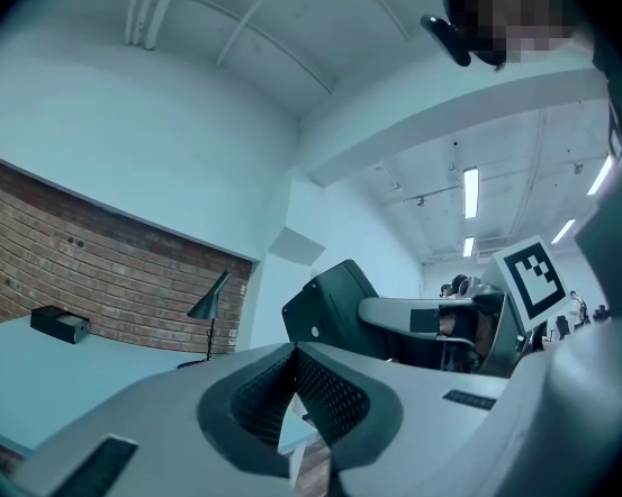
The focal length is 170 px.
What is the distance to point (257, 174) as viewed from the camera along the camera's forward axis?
116.8cm

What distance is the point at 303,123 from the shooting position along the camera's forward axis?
65.70 inches

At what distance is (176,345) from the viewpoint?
693 mm

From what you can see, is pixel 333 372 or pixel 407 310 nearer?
pixel 333 372

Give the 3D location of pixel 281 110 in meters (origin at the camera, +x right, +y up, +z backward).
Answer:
(-0.276, 1.467, -1.512)

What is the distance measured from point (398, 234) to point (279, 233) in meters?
3.329

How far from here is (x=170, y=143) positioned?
725 millimetres

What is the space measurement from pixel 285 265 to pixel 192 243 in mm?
616

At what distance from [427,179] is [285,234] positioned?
265.4cm

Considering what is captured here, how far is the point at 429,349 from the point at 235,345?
1.158 metres

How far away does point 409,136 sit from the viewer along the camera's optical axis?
869 millimetres

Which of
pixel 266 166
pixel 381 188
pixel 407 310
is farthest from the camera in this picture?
pixel 381 188

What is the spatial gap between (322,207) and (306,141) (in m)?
0.712

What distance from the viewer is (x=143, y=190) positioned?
2.000 feet

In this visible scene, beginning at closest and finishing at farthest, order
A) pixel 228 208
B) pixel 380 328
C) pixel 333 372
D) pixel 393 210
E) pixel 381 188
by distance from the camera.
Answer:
pixel 333 372
pixel 380 328
pixel 228 208
pixel 381 188
pixel 393 210

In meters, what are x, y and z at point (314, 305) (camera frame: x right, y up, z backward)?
(0.005, -0.066, -0.191)

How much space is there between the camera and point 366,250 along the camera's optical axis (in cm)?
220.8

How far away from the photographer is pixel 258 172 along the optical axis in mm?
1176

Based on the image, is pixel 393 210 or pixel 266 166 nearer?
pixel 266 166

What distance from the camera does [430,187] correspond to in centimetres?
251.0

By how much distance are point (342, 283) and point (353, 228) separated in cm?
195.7

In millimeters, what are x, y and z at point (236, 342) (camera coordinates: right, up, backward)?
(-484, -624, -958)
